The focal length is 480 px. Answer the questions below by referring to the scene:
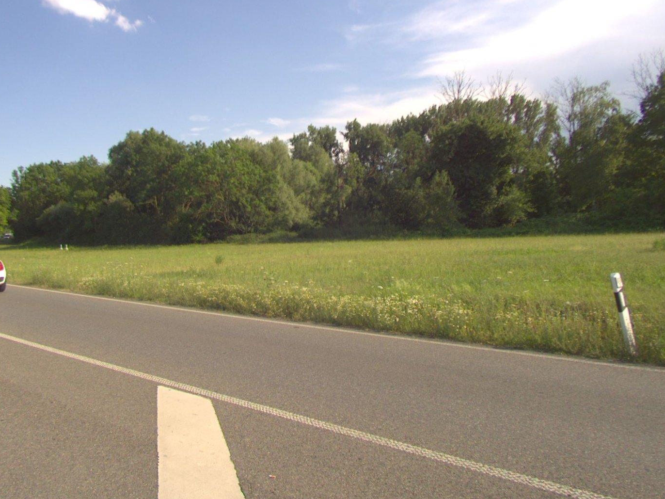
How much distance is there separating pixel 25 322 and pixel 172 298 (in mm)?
3618

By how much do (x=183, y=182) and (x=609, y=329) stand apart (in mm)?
62707

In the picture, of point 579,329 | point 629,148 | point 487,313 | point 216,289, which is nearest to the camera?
point 579,329

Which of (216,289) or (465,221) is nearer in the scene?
(216,289)

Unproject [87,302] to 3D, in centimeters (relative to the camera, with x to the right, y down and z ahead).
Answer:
(-636, 136, 1194)

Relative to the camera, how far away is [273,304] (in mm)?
9931

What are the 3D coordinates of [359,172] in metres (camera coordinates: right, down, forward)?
(2.83, -8.35, 54.37)

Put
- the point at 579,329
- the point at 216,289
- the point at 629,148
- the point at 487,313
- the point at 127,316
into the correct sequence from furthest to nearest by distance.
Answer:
the point at 629,148 > the point at 216,289 > the point at 127,316 > the point at 487,313 > the point at 579,329

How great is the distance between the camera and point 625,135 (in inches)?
1838

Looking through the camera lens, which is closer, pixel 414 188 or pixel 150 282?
pixel 150 282

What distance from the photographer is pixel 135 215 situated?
7487cm

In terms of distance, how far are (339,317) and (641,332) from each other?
436 cm

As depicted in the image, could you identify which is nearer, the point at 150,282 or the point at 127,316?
the point at 127,316

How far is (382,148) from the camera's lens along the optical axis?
61.6 m

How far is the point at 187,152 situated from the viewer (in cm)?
7239

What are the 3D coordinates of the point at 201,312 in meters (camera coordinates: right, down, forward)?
(-2.88, 1.35, 10.40)

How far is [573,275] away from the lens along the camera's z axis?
10.9 meters

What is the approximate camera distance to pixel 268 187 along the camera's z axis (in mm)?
78435

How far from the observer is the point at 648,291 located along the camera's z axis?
8.97 metres

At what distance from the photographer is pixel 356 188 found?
5332 cm

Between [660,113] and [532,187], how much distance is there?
1763 cm

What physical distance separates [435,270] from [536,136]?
59.2 meters

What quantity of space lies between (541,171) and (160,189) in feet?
164
